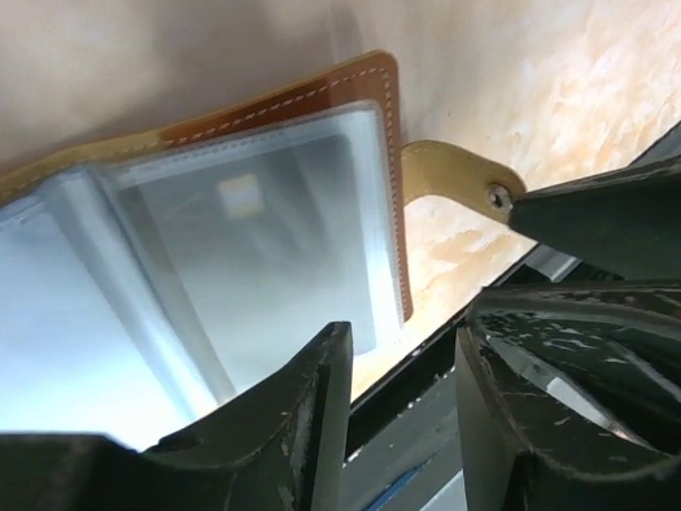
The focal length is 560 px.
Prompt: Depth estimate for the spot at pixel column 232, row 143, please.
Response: 12.7 centimetres

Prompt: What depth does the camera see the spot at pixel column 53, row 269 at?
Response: 12.7 centimetres

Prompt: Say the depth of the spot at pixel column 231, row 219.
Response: 13.9 centimetres

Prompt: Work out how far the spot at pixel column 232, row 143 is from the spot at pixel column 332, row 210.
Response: 3.2 centimetres

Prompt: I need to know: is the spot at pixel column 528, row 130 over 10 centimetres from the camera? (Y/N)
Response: Y

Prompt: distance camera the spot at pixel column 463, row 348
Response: 12.1 centimetres

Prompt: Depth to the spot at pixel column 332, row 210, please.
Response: 14.6 centimetres

